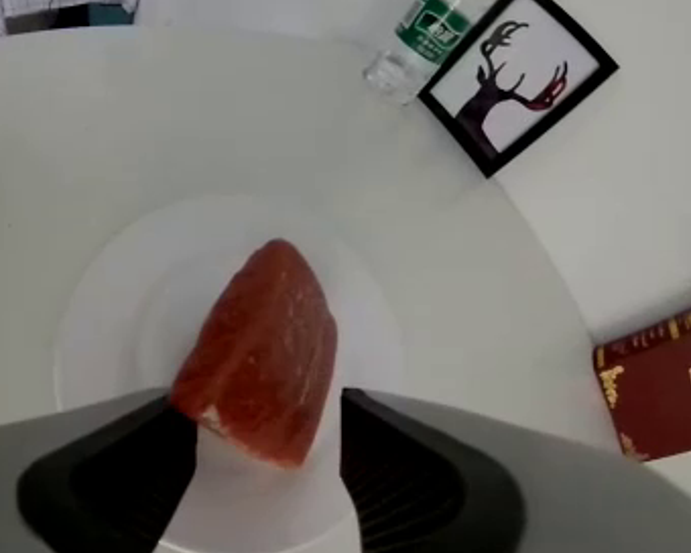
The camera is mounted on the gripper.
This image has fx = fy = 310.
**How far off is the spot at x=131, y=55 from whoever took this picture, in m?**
0.149 meters

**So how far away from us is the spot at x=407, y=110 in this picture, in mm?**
336 millimeters

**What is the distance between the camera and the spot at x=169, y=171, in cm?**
13.7 centimeters

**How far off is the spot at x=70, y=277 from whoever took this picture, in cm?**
9.3 centimeters

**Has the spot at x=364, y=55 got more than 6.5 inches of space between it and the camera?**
Yes

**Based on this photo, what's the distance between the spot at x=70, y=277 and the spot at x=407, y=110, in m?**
0.365 meters

